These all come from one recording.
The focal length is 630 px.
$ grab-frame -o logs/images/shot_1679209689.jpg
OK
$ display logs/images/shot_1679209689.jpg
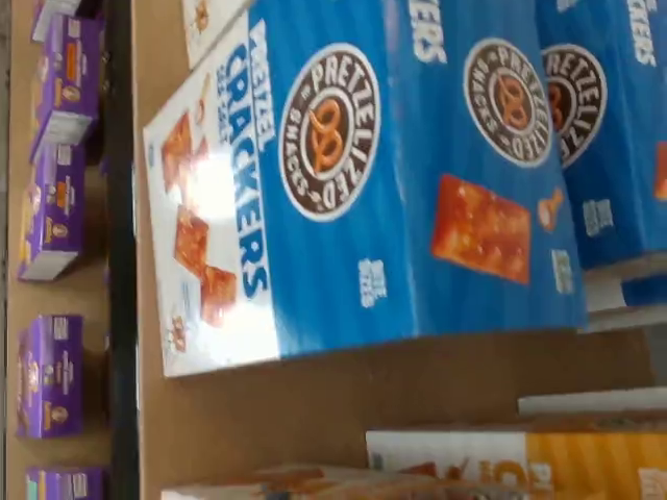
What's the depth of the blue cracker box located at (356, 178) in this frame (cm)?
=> 19.0 centimeters
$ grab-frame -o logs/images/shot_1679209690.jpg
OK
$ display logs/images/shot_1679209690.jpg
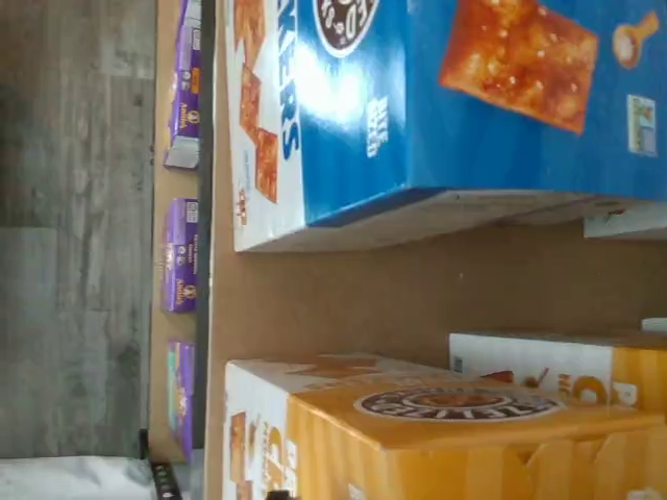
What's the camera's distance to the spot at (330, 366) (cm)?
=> 26.7 centimeters
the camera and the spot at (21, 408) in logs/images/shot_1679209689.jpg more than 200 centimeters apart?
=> No
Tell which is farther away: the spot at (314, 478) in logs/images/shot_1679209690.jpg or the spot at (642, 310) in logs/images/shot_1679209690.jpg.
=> The spot at (642, 310) in logs/images/shot_1679209690.jpg
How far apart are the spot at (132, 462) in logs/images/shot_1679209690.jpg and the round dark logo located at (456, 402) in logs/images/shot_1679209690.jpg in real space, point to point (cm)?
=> 88.9 centimeters
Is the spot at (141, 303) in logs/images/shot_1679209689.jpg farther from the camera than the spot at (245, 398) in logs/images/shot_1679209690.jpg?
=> Yes
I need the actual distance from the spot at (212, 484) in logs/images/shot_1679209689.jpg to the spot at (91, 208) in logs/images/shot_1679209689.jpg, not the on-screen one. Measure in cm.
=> 76.7 centimeters
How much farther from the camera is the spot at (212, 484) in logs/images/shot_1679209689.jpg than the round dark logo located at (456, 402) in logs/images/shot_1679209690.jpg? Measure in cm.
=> 14.8 centimeters
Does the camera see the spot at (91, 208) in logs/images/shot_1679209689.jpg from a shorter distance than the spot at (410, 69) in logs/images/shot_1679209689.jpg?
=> No
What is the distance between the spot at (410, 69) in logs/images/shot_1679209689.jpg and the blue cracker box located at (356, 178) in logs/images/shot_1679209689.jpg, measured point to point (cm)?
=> 3.5 centimeters
